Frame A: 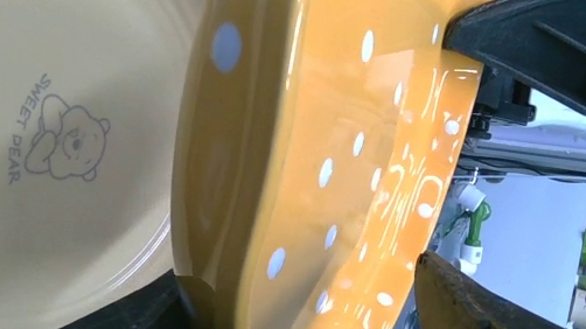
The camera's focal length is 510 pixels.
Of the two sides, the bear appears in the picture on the left.
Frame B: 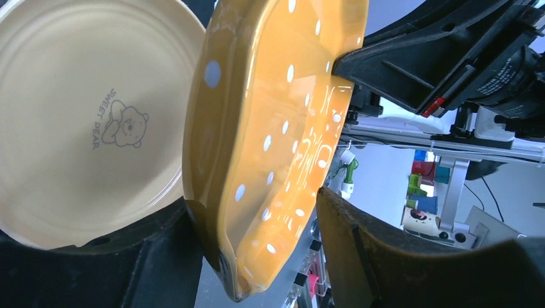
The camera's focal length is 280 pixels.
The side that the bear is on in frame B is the left.
